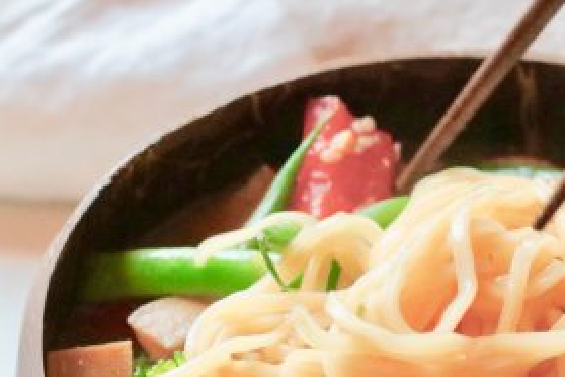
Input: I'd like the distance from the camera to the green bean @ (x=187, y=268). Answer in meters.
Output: 0.445m.
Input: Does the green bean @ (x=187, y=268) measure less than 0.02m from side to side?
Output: Yes.
